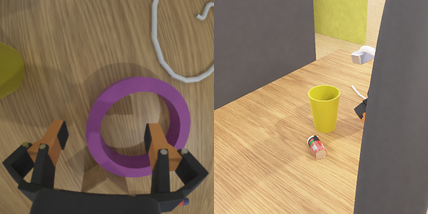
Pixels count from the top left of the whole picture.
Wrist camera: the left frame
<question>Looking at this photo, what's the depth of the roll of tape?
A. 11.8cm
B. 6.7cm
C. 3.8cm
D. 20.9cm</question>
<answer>A. 11.8cm</answer>
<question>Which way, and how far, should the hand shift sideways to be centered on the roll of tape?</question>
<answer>Right: 0.8cm</answer>
